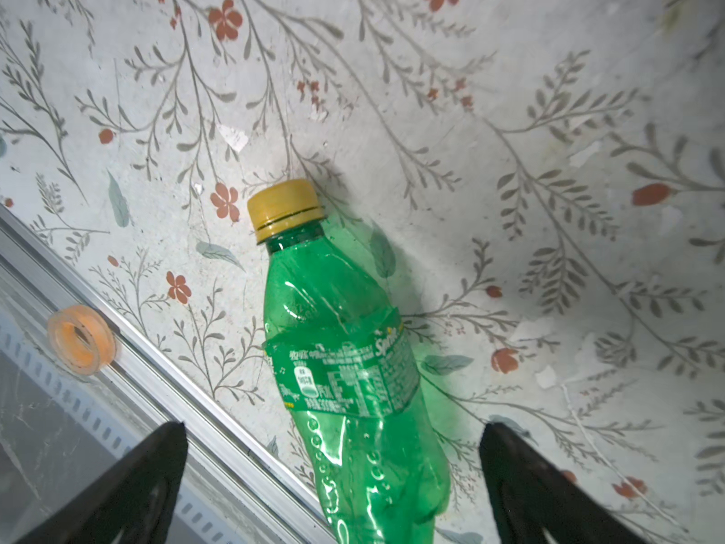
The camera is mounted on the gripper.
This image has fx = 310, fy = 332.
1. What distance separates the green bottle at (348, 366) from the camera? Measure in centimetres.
11.5
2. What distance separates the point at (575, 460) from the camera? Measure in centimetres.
15.8
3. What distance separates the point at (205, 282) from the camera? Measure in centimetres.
16.9
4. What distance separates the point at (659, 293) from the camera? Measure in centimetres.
12.8
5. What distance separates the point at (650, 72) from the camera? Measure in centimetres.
10.8
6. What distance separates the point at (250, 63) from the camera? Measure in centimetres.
12.8
